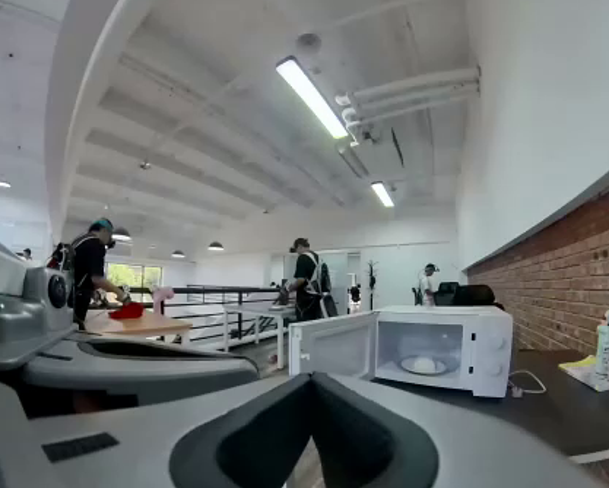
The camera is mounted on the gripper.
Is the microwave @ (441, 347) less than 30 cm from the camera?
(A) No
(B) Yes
(A) No

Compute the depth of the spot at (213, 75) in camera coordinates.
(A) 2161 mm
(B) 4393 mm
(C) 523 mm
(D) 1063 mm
(A) 2161 mm

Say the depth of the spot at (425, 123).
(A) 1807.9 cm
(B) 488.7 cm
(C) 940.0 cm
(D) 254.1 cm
(D) 254.1 cm

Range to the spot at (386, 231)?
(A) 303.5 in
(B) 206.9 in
(B) 206.9 in

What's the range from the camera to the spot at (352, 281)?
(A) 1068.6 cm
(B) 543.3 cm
(B) 543.3 cm

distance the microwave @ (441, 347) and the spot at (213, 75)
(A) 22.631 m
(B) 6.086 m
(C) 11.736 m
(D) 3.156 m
(D) 3.156 m

